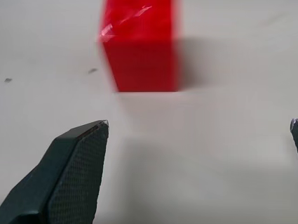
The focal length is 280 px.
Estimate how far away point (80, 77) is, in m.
0.129
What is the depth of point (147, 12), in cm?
10.3
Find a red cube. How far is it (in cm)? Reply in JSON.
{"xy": [140, 34], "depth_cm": 9.8}
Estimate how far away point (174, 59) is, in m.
0.105
